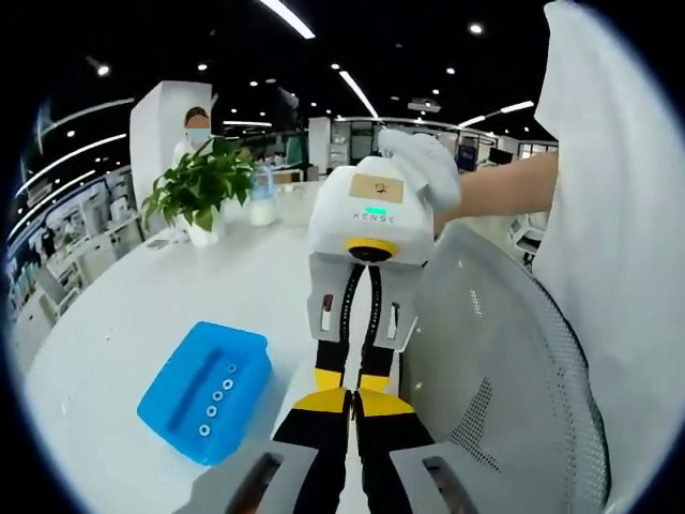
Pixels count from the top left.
Tell me by how much the container at column 204, row 391 is farther from the camera than the spot at pixel column 511, row 396. (in centimetres) Number only. Answer: 6.5
How far is the spot at pixel column 486, row 402 from the spot at pixel column 326, row 137? (in centimetres) Number only. Answer: 600.6
Say the depth of the spot at pixel column 507, row 134. (in centimetres) Number only. Answer: 384.2
